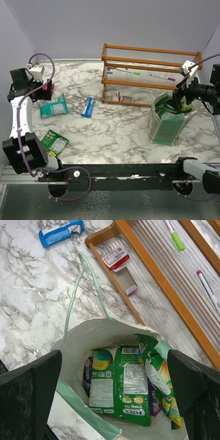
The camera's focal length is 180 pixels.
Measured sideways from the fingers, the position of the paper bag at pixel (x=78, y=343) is sixty-six millimetres left.
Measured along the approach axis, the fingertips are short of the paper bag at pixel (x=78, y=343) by ninety-five millimetres.
